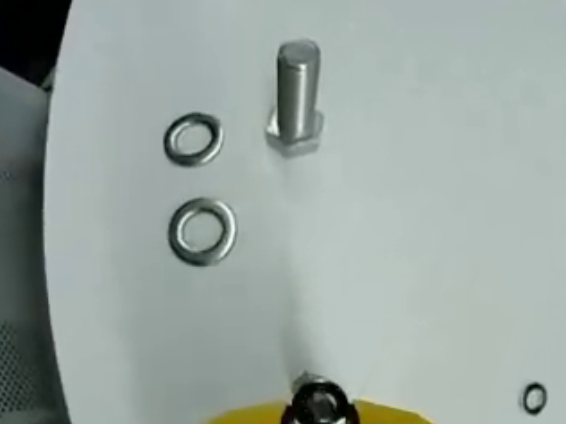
Compute the norm of the vector from pixel (412,253) to pixel (428,133). (Unit: inches)
=> Just about 3.1 in.
camera to pixel (205,133) distance pls
(Unit: inches)
=> About 8.6 in from the camera.
Work out how far pixel (412,253) is from the camera's viewpoint. (Unit: inches)
=> 7.5 in from the camera.
Is it pixel (328,290) or pixel (428,133) that's closer to the camera?
=> Pixel (328,290), by the look of it.
Pixel (205,133) from pixel (133,149), distance in inches?
=> They're about 1.8 in apart.
What's the distance from my viewpoint to pixel (443,54) in inches?
=> Around 9.7 in.
